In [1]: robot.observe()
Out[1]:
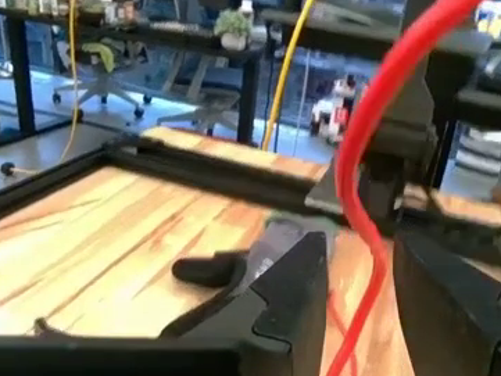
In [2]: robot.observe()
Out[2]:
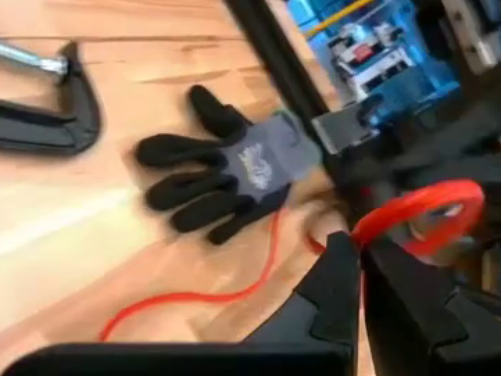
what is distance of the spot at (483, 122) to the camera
19.0 centimetres
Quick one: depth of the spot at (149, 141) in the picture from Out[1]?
67.2 centimetres
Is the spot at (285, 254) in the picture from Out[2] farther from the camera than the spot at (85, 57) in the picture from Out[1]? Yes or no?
No
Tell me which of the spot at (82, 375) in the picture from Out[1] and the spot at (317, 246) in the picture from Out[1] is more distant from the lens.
The spot at (317, 246) in the picture from Out[1]
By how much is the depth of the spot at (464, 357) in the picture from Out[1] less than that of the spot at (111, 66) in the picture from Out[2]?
31.4 centimetres
